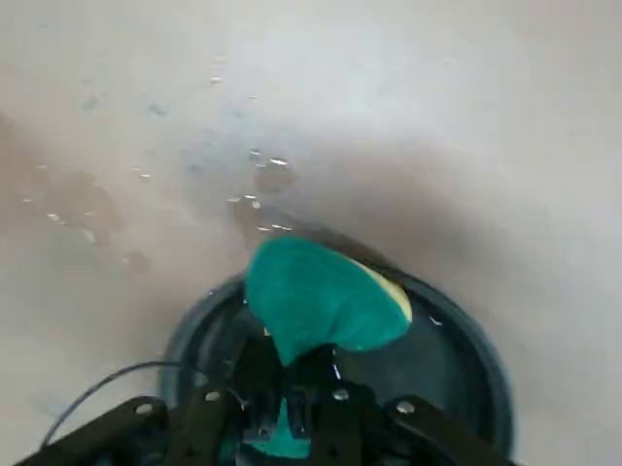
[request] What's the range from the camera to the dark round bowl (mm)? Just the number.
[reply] 178
